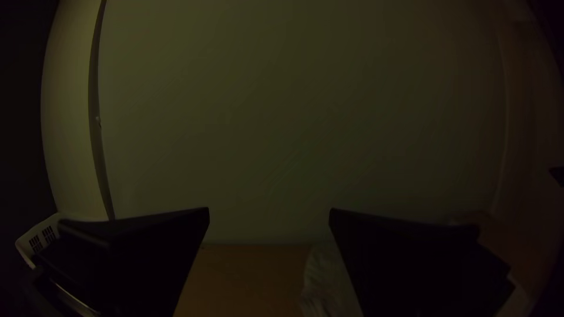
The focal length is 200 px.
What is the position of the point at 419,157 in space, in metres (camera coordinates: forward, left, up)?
(0.520, -0.478, 0.012)

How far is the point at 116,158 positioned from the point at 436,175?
1.096 meters

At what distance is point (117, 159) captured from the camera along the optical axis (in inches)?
21.12

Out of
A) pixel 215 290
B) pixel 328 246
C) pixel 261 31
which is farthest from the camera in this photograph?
pixel 328 246

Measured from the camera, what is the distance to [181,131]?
0.515 meters

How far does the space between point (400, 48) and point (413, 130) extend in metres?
0.252

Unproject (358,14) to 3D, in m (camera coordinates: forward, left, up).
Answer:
(0.422, -0.251, 0.413)

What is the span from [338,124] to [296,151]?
5.15 inches

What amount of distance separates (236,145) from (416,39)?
65.4cm

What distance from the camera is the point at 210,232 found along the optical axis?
589 millimetres

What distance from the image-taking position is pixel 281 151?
525 millimetres

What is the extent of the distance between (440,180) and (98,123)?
4.060 feet

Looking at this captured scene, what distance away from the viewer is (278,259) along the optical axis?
49.7cm

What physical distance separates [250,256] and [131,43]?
74.3 cm

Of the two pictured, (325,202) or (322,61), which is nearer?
(322,61)

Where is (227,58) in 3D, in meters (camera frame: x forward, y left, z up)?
(0.468, 0.107, 0.264)

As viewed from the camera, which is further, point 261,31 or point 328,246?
point 328,246

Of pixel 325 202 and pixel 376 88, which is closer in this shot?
pixel 376 88

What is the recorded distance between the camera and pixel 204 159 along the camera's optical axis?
534mm

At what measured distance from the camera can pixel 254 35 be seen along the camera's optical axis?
0.452 meters

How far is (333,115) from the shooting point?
0.501 meters

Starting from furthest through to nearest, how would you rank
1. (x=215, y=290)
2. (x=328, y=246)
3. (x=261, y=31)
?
(x=328, y=246)
(x=261, y=31)
(x=215, y=290)

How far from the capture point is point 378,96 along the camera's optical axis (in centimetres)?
48.2
